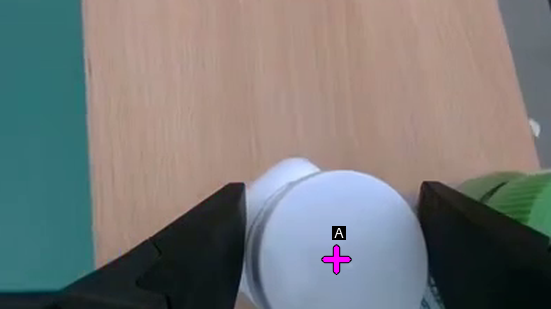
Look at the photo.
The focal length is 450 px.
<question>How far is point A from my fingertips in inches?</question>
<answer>0.7 inches</answer>
